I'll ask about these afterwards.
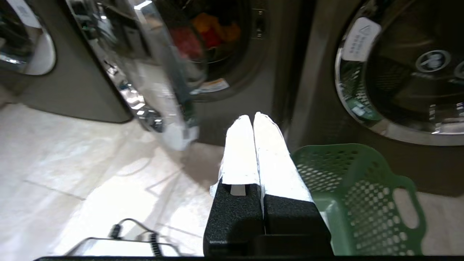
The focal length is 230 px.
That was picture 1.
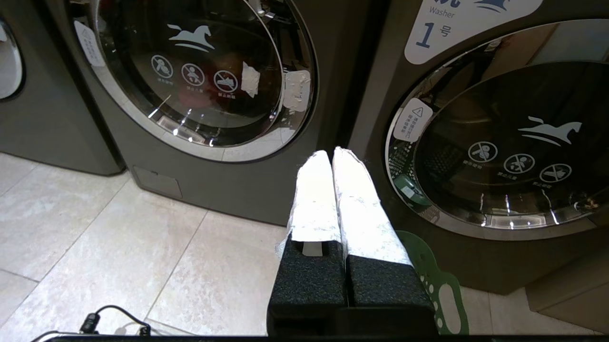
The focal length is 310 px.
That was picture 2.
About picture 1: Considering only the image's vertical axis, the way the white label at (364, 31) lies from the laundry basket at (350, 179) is up.
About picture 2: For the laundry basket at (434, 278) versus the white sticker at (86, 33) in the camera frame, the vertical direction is down.
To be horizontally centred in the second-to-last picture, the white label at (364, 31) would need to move left.
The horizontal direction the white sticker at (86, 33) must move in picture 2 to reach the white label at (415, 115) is right.
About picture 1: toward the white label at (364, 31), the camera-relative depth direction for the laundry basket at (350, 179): closer
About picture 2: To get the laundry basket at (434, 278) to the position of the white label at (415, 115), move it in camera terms 9.3 cm to the left, 35.9 cm up and 12.6 cm back.
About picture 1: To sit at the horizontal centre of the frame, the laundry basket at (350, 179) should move left.
